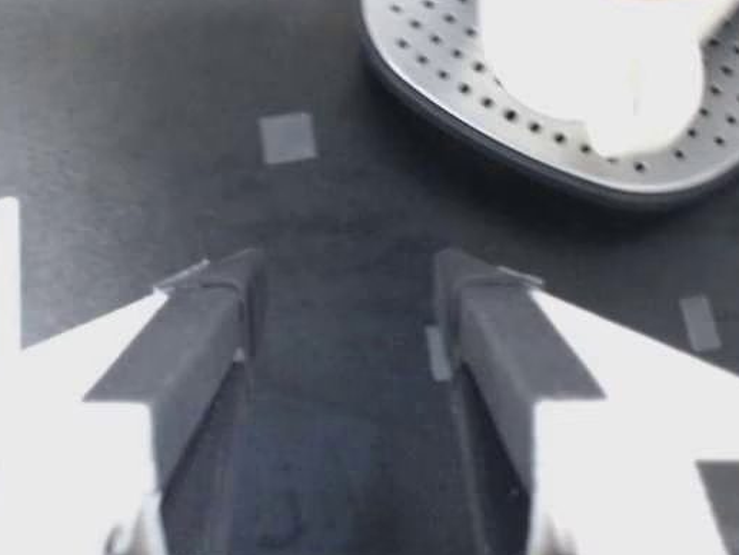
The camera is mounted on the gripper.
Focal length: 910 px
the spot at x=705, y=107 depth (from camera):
30.8 centimeters.
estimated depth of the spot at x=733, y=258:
32.8 centimeters.
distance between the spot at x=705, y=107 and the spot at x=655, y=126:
7.4 centimeters.
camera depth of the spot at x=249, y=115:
34.6 centimeters.
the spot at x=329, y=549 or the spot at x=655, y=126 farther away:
The spot at x=329, y=549.
